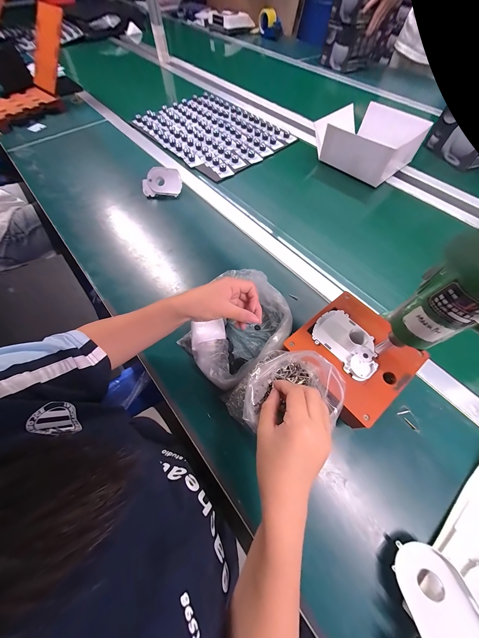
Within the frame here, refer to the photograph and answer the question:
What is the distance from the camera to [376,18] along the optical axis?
0.824 metres

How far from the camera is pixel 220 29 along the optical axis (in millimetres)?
1160

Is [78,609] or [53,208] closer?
[78,609]

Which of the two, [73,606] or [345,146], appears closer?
[73,606]

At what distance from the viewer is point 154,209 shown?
594 mm

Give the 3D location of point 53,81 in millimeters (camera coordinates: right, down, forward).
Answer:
(-719, -917, 865)

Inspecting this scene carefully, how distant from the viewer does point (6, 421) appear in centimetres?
18.8

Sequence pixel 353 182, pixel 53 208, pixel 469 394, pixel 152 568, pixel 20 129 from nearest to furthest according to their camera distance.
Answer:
1. pixel 152 568
2. pixel 469 394
3. pixel 53 208
4. pixel 353 182
5. pixel 20 129

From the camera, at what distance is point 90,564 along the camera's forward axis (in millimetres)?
160

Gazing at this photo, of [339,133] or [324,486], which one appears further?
[339,133]

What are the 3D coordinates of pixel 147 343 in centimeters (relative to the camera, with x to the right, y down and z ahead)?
(-14.0, 3.8, 34.2)

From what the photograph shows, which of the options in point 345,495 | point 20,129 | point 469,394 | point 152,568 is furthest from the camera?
point 20,129

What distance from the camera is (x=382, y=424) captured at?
347mm

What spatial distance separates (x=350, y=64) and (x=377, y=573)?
5.070ft

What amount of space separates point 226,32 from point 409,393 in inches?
69.45

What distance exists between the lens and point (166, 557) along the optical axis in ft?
0.619

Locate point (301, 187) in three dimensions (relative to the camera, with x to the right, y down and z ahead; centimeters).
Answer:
(21.0, -44.3, 75.4)

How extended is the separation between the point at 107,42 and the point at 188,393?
1.772m

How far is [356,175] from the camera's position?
616mm

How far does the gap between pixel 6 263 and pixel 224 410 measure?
984 millimetres

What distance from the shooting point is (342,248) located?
2.515 feet

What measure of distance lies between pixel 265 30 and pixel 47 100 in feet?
3.734

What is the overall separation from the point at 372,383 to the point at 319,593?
255mm
